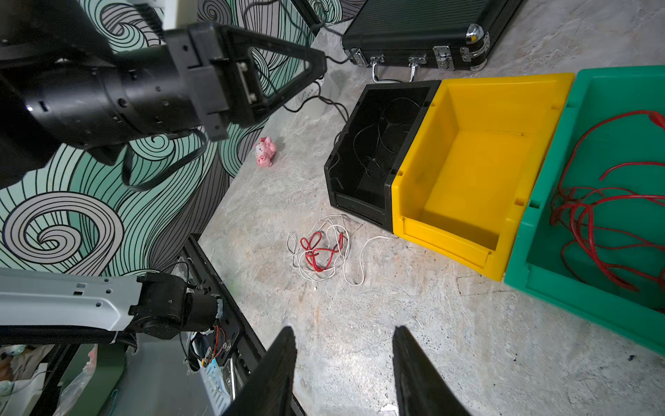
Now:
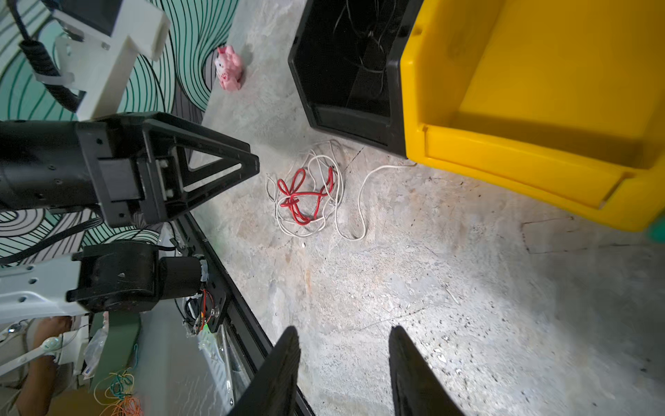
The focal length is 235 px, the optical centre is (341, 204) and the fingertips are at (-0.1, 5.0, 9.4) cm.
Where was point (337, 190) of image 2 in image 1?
[346, 249]
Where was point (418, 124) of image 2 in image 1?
[400, 216]
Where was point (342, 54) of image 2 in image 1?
[354, 161]
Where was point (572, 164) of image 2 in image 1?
[470, 246]
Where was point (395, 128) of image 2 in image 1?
[387, 216]
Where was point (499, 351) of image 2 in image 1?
[445, 357]
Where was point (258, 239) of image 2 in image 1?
[274, 282]
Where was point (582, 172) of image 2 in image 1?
[474, 250]
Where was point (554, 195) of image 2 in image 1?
[465, 260]
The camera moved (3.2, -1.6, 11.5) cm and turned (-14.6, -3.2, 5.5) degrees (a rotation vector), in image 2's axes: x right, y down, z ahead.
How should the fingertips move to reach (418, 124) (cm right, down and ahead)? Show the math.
Match in image 1: (400, 216)
Lens distortion: small, but non-square pixels can throw off triangulation
Estimated depth ≈ 15.0 cm
Right of the camera ≈ 4.9 cm
Down from the camera ≈ -4.8 cm
Offset = (right, down, depth) - fingertips = (4.9, -4.8, 15.0) - (-0.1, 5.0, 9.4) = (5.0, -9.8, 5.6) cm
Is that point where the fingertips would close? no
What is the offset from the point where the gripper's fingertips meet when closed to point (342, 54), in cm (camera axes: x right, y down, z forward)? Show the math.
Match in image 1: (354, 161)
Lens distortion: small, but non-square pixels can throw off triangulation
Estimated depth ≈ 23.1 cm
Right of the camera ≈ 0.0 cm
Down from the camera ≈ -13.9 cm
Offset = (right, down, depth) - fingertips = (0.0, -13.9, 23.1) - (-0.1, 5.0, 9.4) = (0.1, -18.9, 13.7) cm
Is that point where the fingertips would close? no
